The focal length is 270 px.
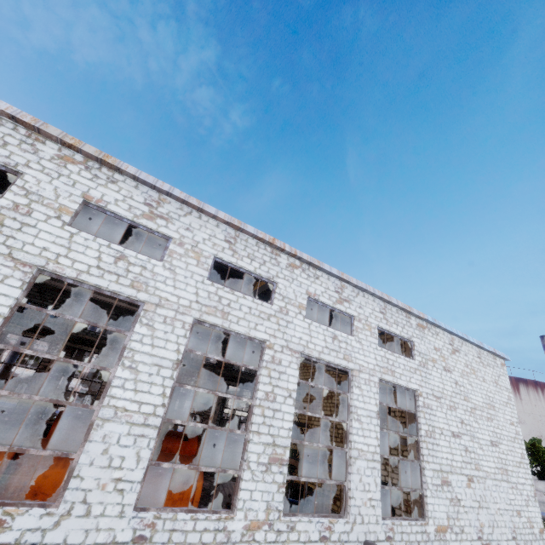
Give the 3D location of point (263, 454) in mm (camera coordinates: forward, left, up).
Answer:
(8875, 291, -5921)

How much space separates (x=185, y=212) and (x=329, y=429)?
56.2 ft

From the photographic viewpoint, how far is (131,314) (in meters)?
24.6

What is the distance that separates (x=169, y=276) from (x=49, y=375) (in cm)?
1826

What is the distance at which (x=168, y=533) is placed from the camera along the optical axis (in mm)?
6996

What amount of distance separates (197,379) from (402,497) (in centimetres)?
3654

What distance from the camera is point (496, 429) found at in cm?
1620

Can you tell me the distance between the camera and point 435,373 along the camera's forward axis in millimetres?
15047

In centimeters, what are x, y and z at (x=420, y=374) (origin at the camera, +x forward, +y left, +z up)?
(1434, -778, -536)

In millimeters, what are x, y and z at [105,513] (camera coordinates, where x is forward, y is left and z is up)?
(6531, 4011, -5766)

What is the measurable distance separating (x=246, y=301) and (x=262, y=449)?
16.2 feet

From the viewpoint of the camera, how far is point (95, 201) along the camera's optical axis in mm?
8867

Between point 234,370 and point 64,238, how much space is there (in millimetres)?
22885

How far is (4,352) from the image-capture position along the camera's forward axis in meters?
33.6

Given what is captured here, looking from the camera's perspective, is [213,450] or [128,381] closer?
[128,381]

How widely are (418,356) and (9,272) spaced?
1728 cm

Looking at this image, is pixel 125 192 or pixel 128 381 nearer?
pixel 128 381

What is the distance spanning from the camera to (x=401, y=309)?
15.3m

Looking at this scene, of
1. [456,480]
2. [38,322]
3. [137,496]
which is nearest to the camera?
[137,496]

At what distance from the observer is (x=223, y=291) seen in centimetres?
1012

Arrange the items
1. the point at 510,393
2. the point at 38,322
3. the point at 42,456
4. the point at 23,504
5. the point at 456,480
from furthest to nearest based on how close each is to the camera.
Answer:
the point at 38,322
the point at 510,393
the point at 456,480
the point at 42,456
the point at 23,504

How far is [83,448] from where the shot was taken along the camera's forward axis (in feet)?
22.4

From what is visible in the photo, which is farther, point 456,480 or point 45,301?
point 45,301
